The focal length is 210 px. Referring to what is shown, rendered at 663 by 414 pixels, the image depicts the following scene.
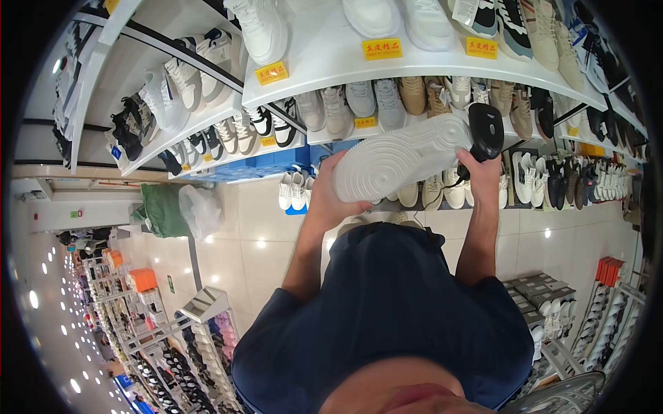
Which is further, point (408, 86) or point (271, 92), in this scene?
point (408, 86)

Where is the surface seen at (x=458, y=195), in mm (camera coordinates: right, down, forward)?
(575, -72, 868)

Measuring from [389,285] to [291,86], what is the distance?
1.387 feet

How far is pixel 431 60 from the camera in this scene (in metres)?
0.314

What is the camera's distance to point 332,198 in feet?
1.174

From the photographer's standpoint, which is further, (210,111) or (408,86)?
(408,86)

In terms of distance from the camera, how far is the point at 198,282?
2152 mm

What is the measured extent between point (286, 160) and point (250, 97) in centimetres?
82.4

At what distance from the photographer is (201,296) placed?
207.0 cm

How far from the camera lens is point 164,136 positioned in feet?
1.908

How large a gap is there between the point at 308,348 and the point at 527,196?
1197mm

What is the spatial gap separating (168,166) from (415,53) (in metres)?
1.458

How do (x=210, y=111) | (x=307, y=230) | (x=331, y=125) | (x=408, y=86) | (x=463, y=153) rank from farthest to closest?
(x=331, y=125), (x=408, y=86), (x=210, y=111), (x=307, y=230), (x=463, y=153)

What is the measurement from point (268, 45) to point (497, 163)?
0.488m

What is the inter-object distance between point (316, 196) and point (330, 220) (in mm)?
49

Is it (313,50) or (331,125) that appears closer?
(313,50)

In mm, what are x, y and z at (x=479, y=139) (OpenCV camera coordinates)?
(224, -112, 261)

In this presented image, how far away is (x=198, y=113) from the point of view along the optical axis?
47.8 cm

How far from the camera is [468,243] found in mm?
372

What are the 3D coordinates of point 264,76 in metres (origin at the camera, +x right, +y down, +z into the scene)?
(-0.159, -0.301, 0.386)

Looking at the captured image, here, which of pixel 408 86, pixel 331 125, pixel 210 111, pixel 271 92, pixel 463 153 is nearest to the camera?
pixel 463 153

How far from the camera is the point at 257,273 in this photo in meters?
1.849

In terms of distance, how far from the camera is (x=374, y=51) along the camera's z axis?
1.046ft
